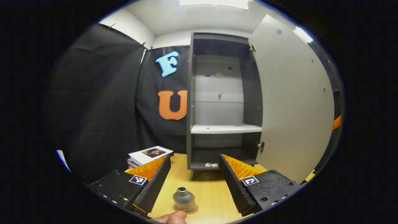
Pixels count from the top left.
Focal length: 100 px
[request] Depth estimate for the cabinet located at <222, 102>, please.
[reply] About 64.9 centimetres.
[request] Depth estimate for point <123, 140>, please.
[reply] About 64.8 centimetres.
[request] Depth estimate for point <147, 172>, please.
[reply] About 8.6 centimetres.
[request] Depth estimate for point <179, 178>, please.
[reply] About 43.1 centimetres.
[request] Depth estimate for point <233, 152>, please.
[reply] About 53.7 centimetres.
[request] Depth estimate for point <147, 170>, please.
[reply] About 9.0 centimetres.
